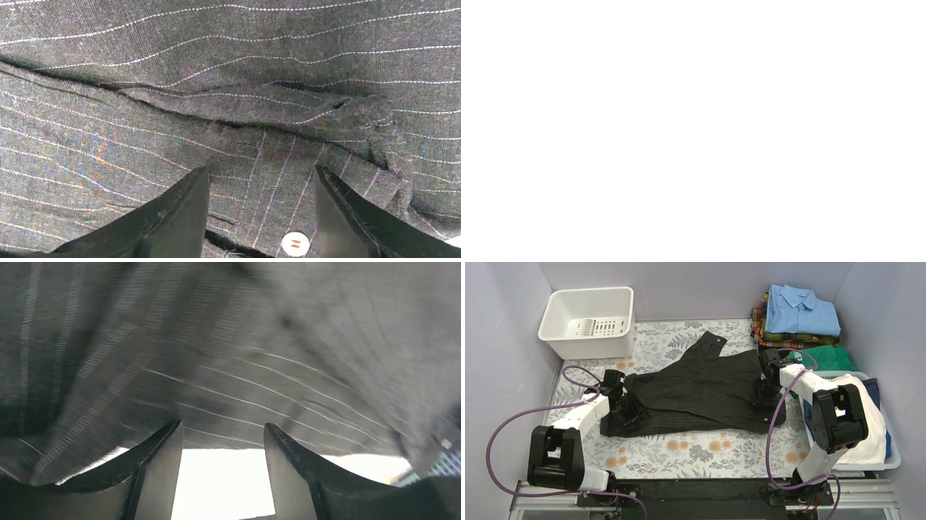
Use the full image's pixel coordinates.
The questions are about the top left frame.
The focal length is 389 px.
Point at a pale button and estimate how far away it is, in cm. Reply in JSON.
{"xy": [293, 243], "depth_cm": 16.3}
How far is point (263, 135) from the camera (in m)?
0.141
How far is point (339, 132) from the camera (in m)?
0.133
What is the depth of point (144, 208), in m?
0.101
